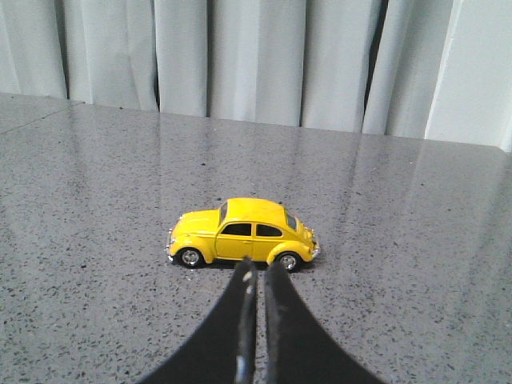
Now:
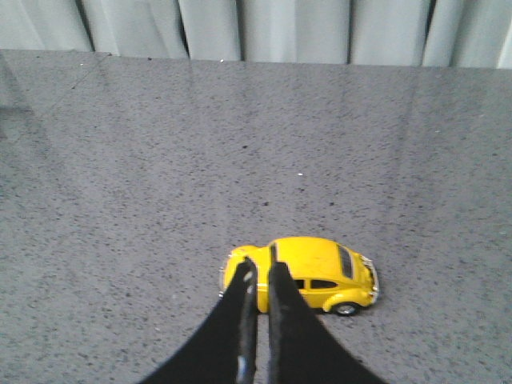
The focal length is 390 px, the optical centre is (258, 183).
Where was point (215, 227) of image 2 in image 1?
[168, 210]
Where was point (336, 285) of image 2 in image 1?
[281, 233]
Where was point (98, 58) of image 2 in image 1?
[71, 103]
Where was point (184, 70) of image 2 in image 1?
[153, 117]
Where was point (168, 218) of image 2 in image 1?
[120, 202]
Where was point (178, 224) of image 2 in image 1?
[130, 206]
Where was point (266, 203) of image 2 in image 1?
[219, 199]
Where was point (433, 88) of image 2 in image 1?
[370, 145]
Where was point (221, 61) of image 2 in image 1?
[187, 115]
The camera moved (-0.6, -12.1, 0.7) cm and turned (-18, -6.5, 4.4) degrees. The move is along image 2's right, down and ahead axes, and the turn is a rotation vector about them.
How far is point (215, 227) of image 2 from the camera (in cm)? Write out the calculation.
In image 1: (168, 210)
Lens distortion: small
With the camera's turn undone = (168, 210) rotated by (18, 6.5, -4.4) degrees = (210, 91)
Shift in y = 91 − 227 = -136 px
Pixels from centre = 91 − 183 = -92 px
Depth = (focal length × move down − pixels from centre × move ahead) ÷ shift = (390 × (-12.1) − (-92) × 0.7) ÷ (-136) = (-4719 − (-64.4)) ÷ (-136) = -4654.6 ÷ (-136) = 34.2 cm
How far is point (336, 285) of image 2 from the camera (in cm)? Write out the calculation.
In image 1: (281, 233)
Lens distortion: small
With the camera's turn undone = (281, 233) rotated by (18, 6.5, -4.4) degrees = (326, 105)
Shift in y = 105 − 285 = -180 px
Pixels from centre = 105 − 183 = -78 px
Depth = (focal length × move down − pixels from centre × move ahead) ÷ shift = (390 × (-12.1) − (-78) × 0.7) ÷ (-180) = (-4719 − (-54.6)) ÷ (-180) = -4664.4 ÷ (-180) = 25.9 cm
